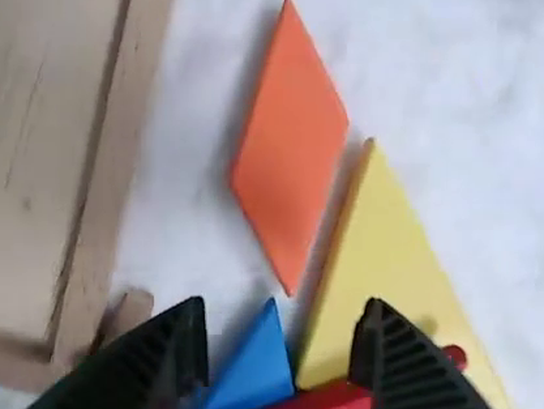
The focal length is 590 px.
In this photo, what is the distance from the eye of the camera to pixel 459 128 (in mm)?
171

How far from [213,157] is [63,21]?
54 mm

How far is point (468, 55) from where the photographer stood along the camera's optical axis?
0.170 metres

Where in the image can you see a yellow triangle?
(385, 261)

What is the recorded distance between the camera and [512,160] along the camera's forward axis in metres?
0.174

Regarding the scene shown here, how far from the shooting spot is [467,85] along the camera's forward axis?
17.1cm

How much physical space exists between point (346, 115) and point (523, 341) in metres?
0.084

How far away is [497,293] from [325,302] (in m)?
0.052

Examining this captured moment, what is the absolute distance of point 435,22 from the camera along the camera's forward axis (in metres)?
0.168

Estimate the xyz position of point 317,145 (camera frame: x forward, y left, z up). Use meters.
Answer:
(0.162, -0.012, 0.016)

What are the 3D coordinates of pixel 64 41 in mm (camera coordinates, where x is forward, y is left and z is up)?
(156, 56, 44)

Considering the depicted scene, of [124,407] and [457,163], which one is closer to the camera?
[124,407]

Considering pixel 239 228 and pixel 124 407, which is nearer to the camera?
pixel 124 407

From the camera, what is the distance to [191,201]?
0.543 feet

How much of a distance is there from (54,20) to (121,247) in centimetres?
6.4

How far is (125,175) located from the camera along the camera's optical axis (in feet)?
0.527

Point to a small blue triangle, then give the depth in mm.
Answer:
(247, 371), 162 mm

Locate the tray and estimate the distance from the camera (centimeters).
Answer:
(133, 113), 16.0 centimeters

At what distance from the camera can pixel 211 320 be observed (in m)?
0.169

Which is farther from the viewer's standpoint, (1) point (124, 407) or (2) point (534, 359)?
(2) point (534, 359)
